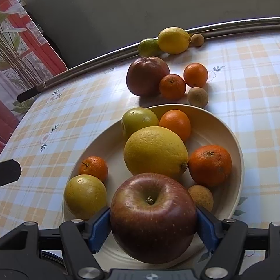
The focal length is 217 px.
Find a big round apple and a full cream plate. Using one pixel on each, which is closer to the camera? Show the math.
Big round apple: pixel (152, 217), depth ≈ 11.1 cm
Full cream plate: pixel (235, 145), depth ≈ 18.7 cm
Compare the depths: 11.1 < 18.7
Answer: big round apple
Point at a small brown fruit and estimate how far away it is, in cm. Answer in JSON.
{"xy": [201, 197], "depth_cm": 17.4}
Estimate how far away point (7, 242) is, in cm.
6.7
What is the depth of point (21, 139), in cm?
45.8
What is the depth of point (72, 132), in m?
0.372
